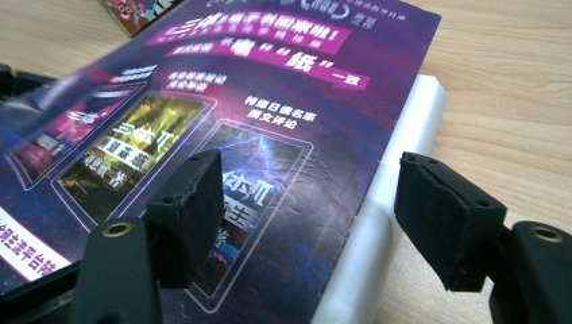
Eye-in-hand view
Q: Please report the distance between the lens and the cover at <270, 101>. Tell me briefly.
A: Roughly 0.131 m from the viewpoint.
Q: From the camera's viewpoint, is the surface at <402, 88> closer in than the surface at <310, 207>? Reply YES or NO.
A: NO
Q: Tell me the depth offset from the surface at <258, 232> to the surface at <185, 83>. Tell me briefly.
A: by 0.060 m
